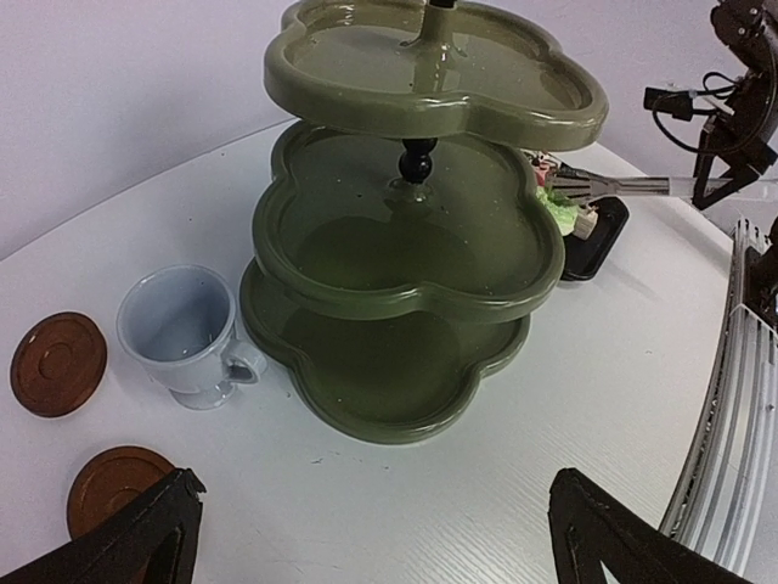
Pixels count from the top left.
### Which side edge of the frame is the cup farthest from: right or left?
Right

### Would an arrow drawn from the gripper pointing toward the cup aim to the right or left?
Left

